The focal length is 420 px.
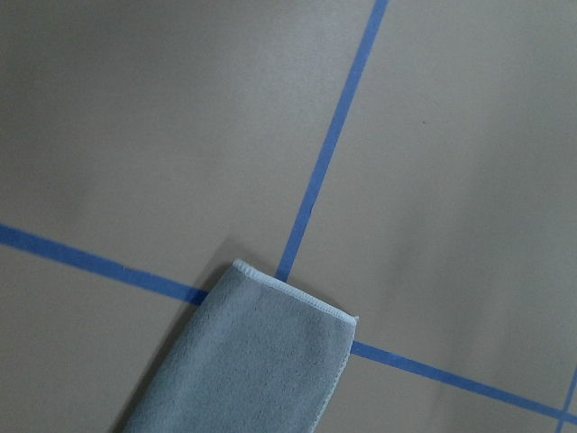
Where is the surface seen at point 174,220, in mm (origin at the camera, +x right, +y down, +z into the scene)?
(-69, 1, 253)

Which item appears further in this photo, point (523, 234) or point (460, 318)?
point (523, 234)

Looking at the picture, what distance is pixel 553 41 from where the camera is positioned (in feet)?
1.30

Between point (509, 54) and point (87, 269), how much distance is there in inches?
15.01

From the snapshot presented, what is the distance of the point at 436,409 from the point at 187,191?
0.28 m

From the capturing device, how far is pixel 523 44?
378mm

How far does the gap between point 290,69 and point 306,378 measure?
0.22m

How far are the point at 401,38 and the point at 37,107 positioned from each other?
0.25 meters

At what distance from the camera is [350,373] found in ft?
1.04

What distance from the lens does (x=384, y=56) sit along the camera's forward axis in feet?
1.03

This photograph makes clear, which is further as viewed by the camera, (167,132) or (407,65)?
(407,65)

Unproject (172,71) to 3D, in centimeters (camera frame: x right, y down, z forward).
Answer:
(-6.9, -8.7, 24.8)

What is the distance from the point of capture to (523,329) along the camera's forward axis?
40.4 cm

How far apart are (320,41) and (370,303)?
19.5 centimetres

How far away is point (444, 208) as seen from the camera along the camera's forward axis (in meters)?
0.35

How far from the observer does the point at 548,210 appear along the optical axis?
40.9cm

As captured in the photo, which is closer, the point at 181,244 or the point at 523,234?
the point at 181,244

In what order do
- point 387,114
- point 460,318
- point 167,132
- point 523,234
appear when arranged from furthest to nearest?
point 523,234 → point 460,318 → point 387,114 → point 167,132

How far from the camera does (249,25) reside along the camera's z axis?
267 mm

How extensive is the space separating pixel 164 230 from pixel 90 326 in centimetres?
6.7

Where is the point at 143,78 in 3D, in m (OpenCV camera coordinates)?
(-0.083, -0.081, 0.241)

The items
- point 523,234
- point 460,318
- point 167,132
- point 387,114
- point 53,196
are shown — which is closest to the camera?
point 53,196

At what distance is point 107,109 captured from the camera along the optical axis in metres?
0.23
